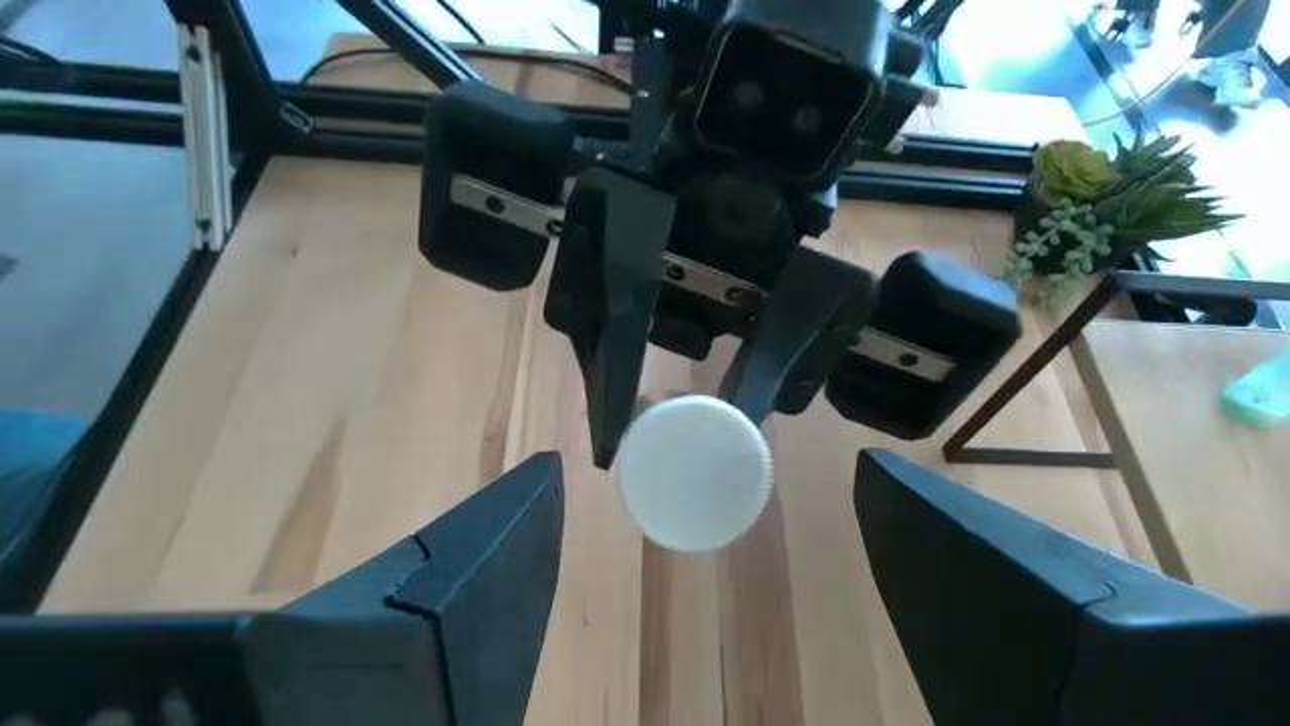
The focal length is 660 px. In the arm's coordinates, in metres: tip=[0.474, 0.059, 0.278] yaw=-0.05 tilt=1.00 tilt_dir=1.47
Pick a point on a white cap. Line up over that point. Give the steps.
White cap: at (692, 466)
Going straight down, the gripper lands at: (717, 490)
Error right in the image ≈ -0.004 m
Error up in the image ≈ 0.004 m
Image right, in the arm's axes = (cos(yaw), sin(yaw)) = (cos(-0.05), sin(-0.05)) = (0.999, -0.050)
Image up, in the arm's axes = (-sin(yaw), cos(yaw)) = (0.050, 0.999)
Move = error right × image right + error up × image up = -0.004 × (0.999, -0.050) + 0.004 × (0.050, 0.999) = (-0.004, 0.004) m
New position = tip + move = (0.474, 0.059) + (-0.004, 0.004) = (0.470, 0.063) m
Distance to move = √((-0.004)² + 0.004²) = 0.006 m
Lined up already (within 0.02 m)? 0.006 < 0.02, so yes
